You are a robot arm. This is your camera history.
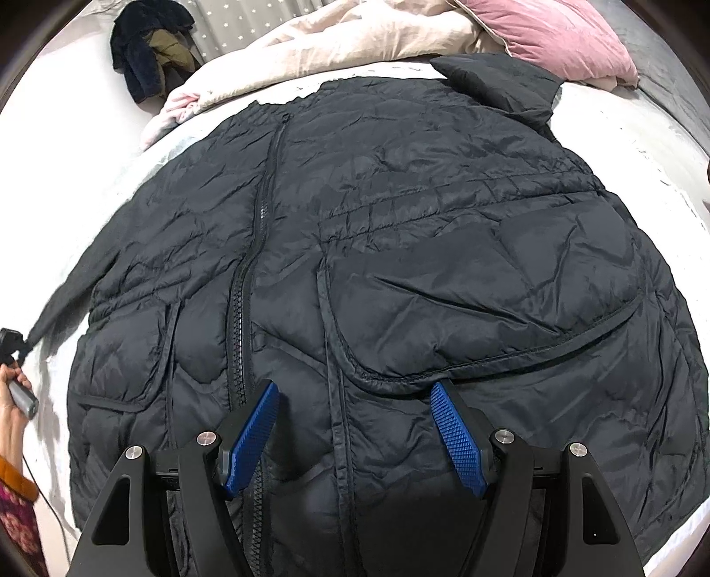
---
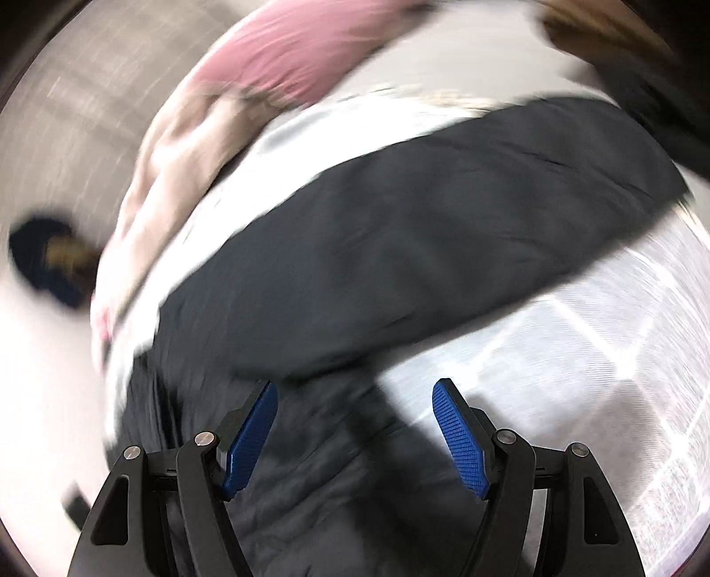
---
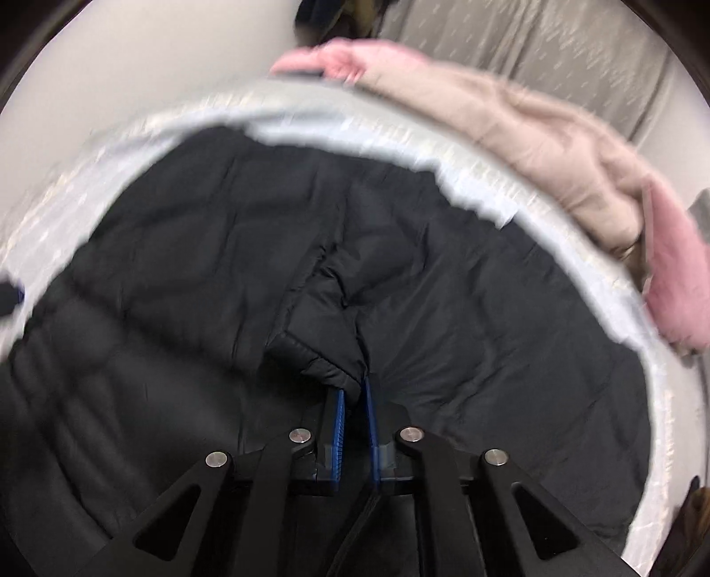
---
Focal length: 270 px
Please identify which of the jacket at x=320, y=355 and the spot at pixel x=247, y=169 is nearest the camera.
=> The jacket at x=320, y=355 is in front.
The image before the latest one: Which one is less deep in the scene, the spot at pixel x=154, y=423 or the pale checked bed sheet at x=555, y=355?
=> Going with the pale checked bed sheet at x=555, y=355.
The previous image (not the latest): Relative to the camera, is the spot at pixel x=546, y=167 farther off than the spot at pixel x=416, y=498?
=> yep
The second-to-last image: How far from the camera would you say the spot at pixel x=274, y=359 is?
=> Around 0.192 m.
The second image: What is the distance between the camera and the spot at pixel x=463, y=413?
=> That's 0.086 m.
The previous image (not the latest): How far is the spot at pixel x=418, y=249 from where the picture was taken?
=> 0.172 m from the camera.
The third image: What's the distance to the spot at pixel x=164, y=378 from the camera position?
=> It's roughly 0.107 m from the lens.
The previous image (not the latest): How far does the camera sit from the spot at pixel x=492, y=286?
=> The depth is 0.147 m.
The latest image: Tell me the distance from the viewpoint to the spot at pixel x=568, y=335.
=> Roughly 0.193 m.
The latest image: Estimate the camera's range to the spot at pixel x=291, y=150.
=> Around 0.215 m.
